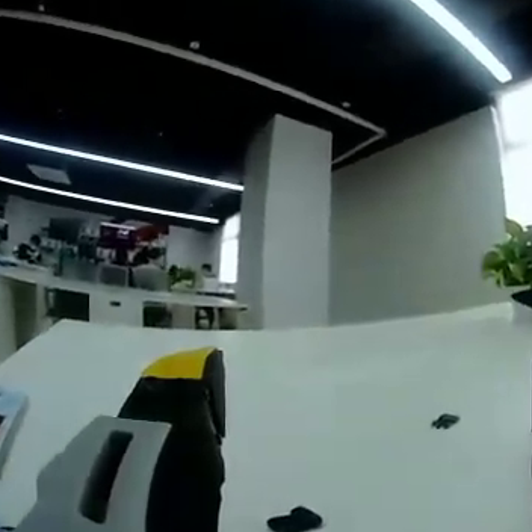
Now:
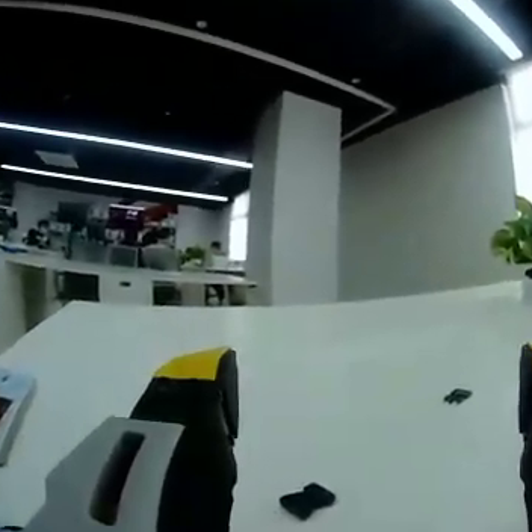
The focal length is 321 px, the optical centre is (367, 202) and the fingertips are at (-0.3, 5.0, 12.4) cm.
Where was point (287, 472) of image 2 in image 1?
[276, 495]
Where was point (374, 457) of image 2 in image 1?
[362, 479]
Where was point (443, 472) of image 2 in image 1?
[432, 493]
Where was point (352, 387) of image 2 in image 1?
[342, 411]
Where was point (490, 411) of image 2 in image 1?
[481, 433]
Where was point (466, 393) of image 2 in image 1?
[453, 418]
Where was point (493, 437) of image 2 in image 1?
[484, 457]
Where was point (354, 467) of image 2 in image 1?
[344, 488]
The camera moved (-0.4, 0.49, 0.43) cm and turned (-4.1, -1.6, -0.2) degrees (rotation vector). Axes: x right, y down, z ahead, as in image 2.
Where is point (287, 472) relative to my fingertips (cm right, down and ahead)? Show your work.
Same point in image 1: (276, 495)
Lens distortion: too large to triangulate
Depth ≈ 14.6 cm
Right of the camera ≈ -5.2 cm
Down from the camera ≈ 17.4 cm
From the fingertips = (right, down, depth) - fingertips = (-5.2, 17.4, 14.6) - (-0.3, 5.0, 12.4) = (-4.9, 12.4, 2.2) cm
Between the fingers? no
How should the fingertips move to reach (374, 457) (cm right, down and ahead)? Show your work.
Same point in image 1: (362, 479)
Lens distortion: too large to triangulate
Depth ≈ 17.4 cm
Right of the camera ≈ 0.4 cm
Down from the camera ≈ 18.0 cm
From the fingertips = (right, down, depth) - fingertips = (0.4, 18.0, 17.4) - (-0.3, 5.0, 12.4) = (0.7, 13.0, 5.0) cm
Between the fingers? no
